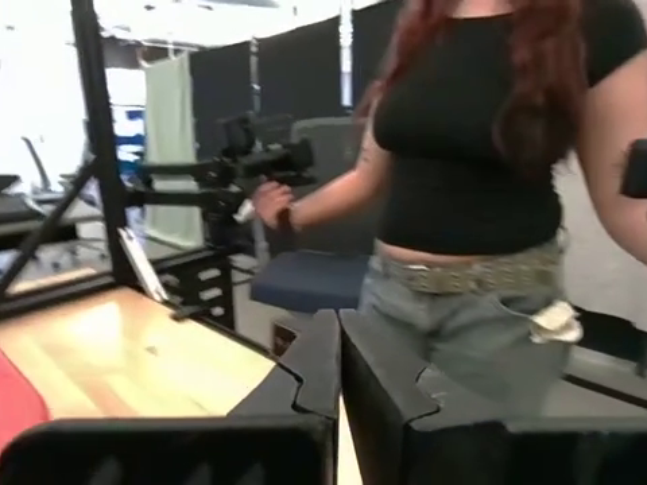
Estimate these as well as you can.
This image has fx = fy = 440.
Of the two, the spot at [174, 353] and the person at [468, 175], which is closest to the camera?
spot at [174, 353]
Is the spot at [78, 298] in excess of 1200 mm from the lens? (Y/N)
N.
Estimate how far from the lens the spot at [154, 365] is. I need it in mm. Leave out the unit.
517
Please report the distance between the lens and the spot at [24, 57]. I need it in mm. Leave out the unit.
3784
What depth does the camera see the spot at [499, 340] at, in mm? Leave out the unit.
740
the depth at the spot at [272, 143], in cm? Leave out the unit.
95.4
